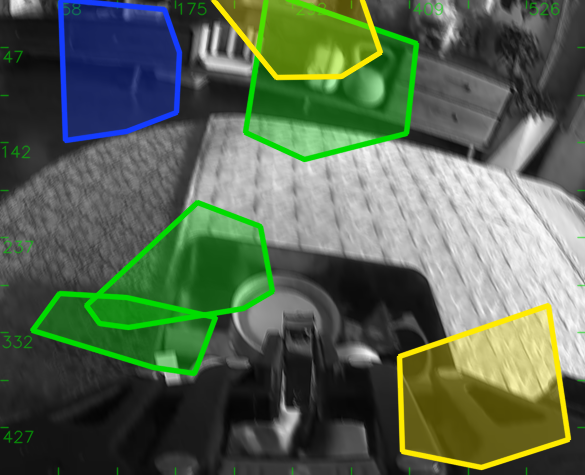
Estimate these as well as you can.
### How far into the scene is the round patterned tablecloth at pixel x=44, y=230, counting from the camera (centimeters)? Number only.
33.6

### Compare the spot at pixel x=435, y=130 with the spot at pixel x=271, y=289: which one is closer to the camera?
spot at pixel x=271, y=289

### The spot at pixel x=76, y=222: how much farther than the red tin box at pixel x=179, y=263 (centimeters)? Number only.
9.7

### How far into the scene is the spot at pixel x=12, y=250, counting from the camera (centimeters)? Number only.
30.7

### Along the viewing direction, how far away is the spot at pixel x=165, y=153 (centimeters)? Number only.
47.2

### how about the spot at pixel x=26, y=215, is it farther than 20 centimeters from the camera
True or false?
True

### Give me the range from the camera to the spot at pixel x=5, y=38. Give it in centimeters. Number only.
145.6

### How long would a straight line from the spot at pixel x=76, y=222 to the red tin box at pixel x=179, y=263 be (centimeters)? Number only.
16.7

